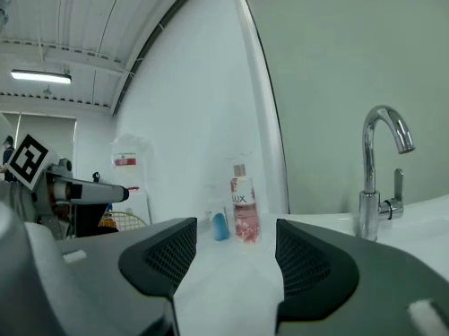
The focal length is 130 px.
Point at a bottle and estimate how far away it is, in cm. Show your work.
Location: (243, 209)
Endpoints: (233, 204), (255, 202)
Size in pixels = √((255 - 233)² + (204 - 202)²) = 22 px
Physical size ≈ 5.9 cm
Depth = focal length × physical size / size in pixels = 130 × 5.9 / 22 = 34.9 cm
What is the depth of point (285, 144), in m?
0.52
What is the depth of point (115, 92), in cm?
211.2
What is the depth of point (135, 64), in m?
1.60
